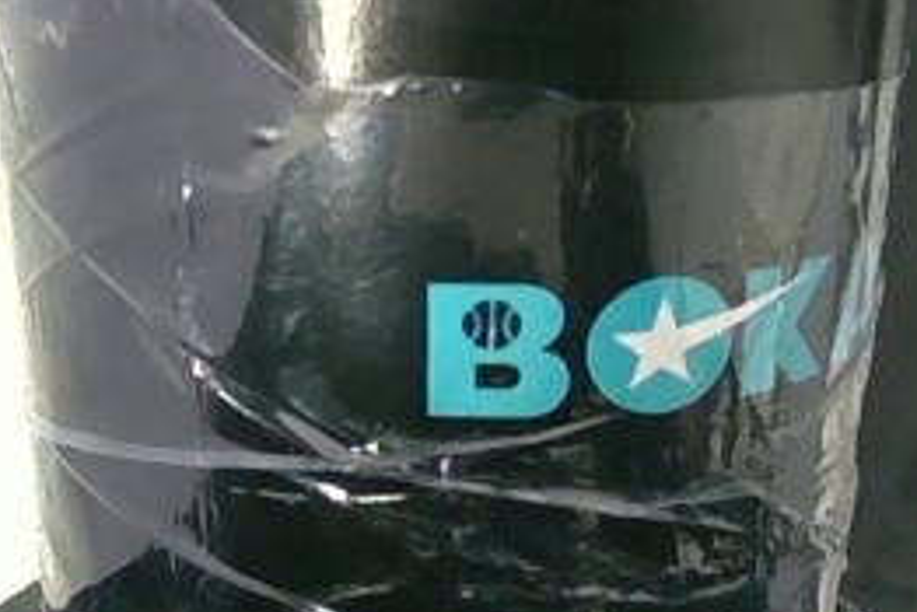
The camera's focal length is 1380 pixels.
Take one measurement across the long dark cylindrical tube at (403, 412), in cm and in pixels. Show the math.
Physical size ≈ 5.5 cm
Opposite edges: (36, 412), (855, 412)
Size in pixels = 855 − 36 = 819 px
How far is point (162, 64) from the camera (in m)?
0.08
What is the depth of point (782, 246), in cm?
8.1
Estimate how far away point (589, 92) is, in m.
0.07
